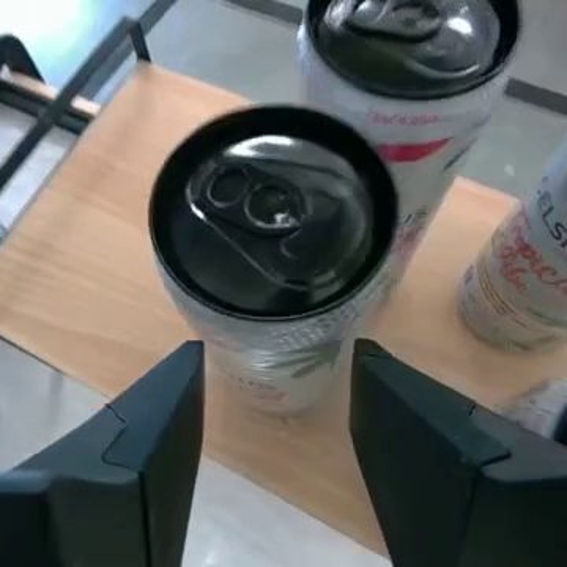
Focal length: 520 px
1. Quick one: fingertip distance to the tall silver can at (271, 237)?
Approximately 2.8 cm.
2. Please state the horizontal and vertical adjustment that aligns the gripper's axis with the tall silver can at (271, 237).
Left by 0.3 cm, then up by 2.6 cm.
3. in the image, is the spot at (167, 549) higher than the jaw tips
No.
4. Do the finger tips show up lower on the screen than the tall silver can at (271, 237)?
Yes.
